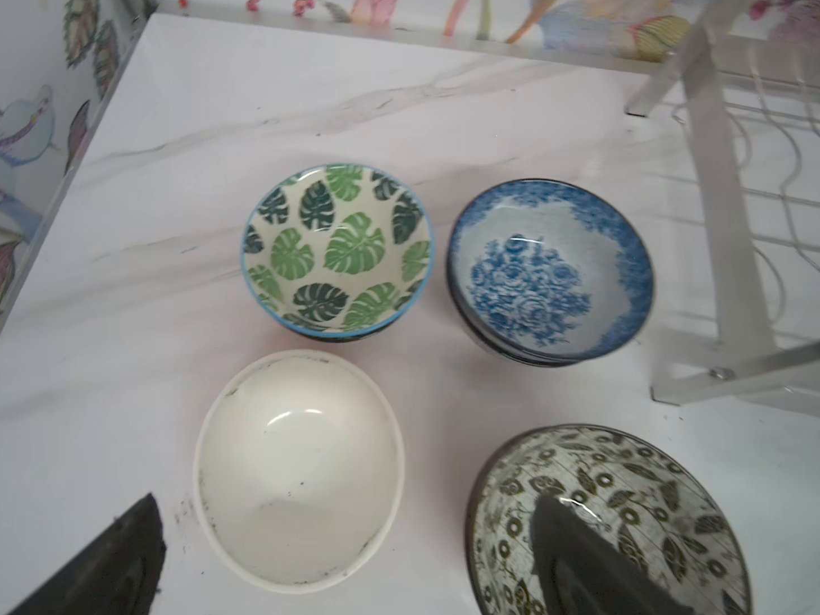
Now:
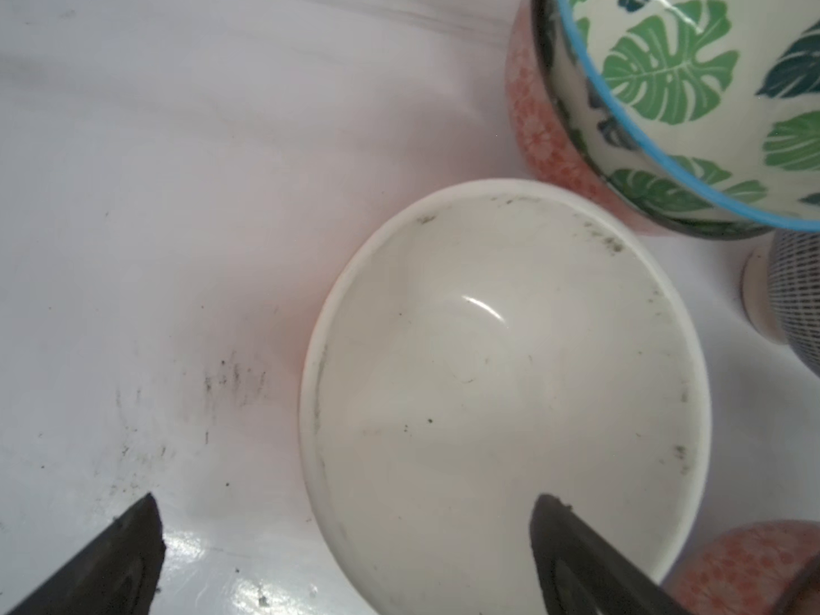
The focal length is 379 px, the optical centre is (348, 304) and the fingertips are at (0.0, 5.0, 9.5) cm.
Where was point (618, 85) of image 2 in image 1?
[335, 265]
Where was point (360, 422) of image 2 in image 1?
[258, 501]
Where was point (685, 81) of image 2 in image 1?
[368, 246]
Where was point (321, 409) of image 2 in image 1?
[210, 505]
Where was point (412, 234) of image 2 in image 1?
[229, 401]
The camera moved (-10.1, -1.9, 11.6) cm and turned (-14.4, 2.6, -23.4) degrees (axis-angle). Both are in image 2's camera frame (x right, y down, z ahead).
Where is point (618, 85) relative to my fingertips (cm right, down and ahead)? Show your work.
Match in image 1: (335, 265)
Lens distortion: small
Without the rotation = (335, 265) rotated by (14.4, -2.6, 23.4) degrees = (355, 161)
Shift in x = 355 - 618 = -263 px
Pixels from centre = 355 - 348 = 7 px
Depth = (focal length · move right - pixels from centre · move ahead) / shift = (379 · (-10.1) - 7 · 11.6) / (-263) = (-3827.9 - 81.2) / (-263) = -3909.1 / (-263) = 14.9 cm
Right of the camera ≈ 10.7 cm
Down from the camera ≈ -8.1 cm
From the fingertips = (right, down, depth) - fingertips = (10.7, -8.1, 14.9) - (0.0, 5.0, 9.5) = (10.7, -13.1, 5.4) cm
Would closing now pinch that exact spot? no
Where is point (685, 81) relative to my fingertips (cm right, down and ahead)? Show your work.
Match in image 1: (368, 246)
Lens distortion: small
Without the rotation = (368, 246) rotated by (14.4, -2.6, 23.4) degrees = (395, 156)
Shift in x = 395 - 685 = -290 px
Pixels from centre = 395 - 348 = 47 px
Depth = (focal length · move right - pixels from centre · move ahead) / shift = (379 · (-10.1) - 47 · 11.6) / (-290) = (-3827.9 - 545.2) / (-290) = -4373.1 / (-290) = 15.1 cm
Right of the camera ≈ 13.5 cm
Down from the camera ≈ -8.4 cm
From the fingertips = (right, down, depth) - fingertips = (13.5, -8.4, 15.1) - (0.0, 5.0, 9.5) = (13.5, -13.4, 5.6) cm
Would closing now pinch that exact spot? no
